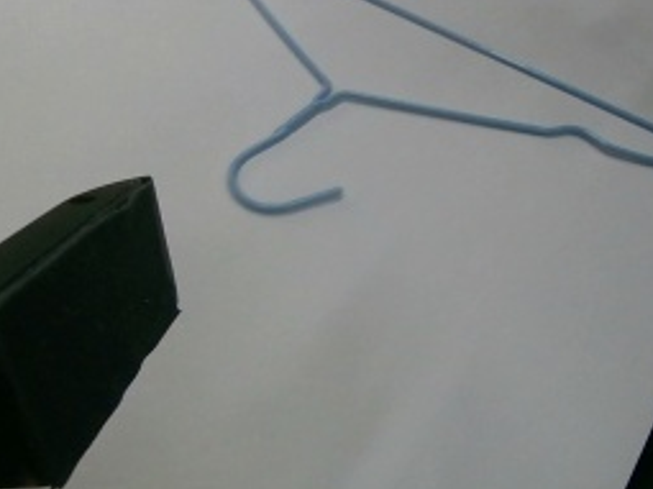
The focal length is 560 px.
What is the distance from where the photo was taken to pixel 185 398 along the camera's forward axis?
0.754ft

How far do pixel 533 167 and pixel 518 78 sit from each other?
8.2 cm

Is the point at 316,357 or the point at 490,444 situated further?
the point at 316,357

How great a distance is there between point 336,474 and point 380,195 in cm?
14.2

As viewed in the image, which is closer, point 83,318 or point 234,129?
point 83,318

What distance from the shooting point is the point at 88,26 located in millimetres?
384

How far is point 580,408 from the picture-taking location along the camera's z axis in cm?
22.0

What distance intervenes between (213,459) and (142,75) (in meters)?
0.24

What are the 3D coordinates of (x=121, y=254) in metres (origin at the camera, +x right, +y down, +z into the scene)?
(-0.028, 0.001, 0.081)

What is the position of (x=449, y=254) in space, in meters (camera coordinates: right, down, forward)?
(0.061, 0.005, 0.269)

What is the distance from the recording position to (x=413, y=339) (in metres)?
0.24

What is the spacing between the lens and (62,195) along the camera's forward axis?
296mm

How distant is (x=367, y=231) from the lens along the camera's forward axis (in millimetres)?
279

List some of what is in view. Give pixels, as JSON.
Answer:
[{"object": "blue hanger", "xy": [439, 101]}]

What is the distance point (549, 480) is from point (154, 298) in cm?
18.1

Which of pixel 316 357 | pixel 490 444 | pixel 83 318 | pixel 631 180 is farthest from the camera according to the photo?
pixel 631 180

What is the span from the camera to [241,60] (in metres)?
0.36

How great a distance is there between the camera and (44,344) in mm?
66
